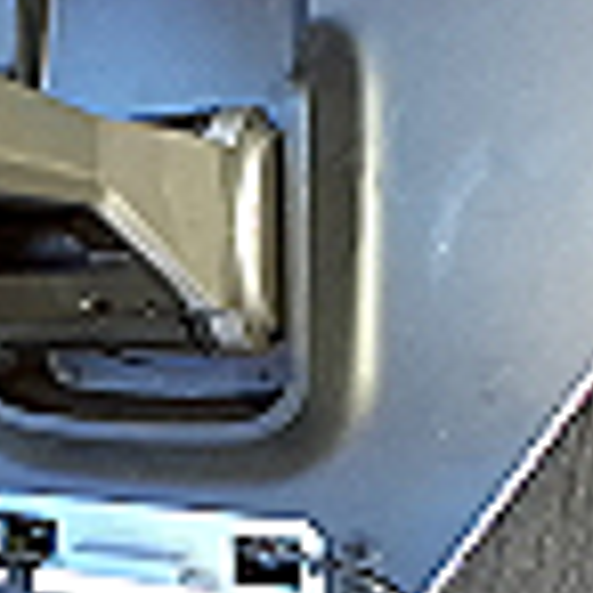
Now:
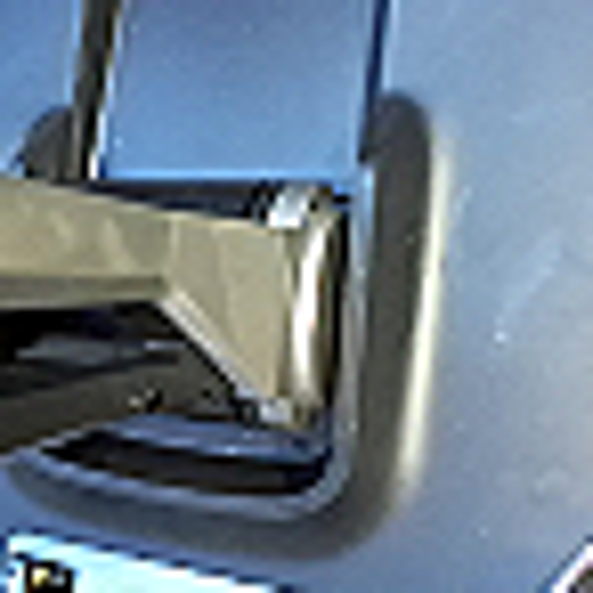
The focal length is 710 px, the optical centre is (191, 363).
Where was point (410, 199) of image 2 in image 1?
[344, 120]
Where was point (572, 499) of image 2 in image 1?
[523, 393]
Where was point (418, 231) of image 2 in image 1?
[353, 150]
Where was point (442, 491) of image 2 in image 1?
[399, 400]
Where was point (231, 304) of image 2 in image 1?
[170, 213]
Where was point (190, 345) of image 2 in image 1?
[135, 255]
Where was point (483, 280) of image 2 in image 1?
[420, 191]
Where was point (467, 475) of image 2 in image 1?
[420, 381]
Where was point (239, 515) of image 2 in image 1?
[207, 447]
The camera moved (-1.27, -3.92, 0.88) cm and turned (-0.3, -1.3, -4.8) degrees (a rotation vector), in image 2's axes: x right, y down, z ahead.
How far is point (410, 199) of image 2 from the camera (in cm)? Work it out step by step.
In image 1: (344, 120)
Lens distortion: small
Without the rotation = (344, 120) rotated by (0.3, 1.3, 4.8) degrees = (381, 129)
Shift in y = 129 - 199 = -70 px
Pixels from centre = 129 - 363 = -234 px
Depth = (focal length * move down - pixels from centre * move ahead) / shift = (710 * (-3.92) - (-234) * 0.88) / (-70) = (-2783.2 - (-205.92)) / (-70) = -2577.28 / (-70) = 36.8 cm
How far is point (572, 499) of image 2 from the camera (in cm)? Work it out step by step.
In image 1: (523, 393)
Lens distortion: small
Without the rotation = (523, 393) rotated by (0.3, 1.3, 4.8) degrees = (539, 418)
Shift in y = 418 - 499 = -81 px
Pixels from centre = 418 - 363 = 55 px
Depth = (focal length * move down - pixels from centre * move ahead) / shift = (710 * (-3.92) - 55 * 0.88) / (-81) = (-2783.2 - 48.4) / (-81) = -2831.6 / (-81) = 35.0 cm
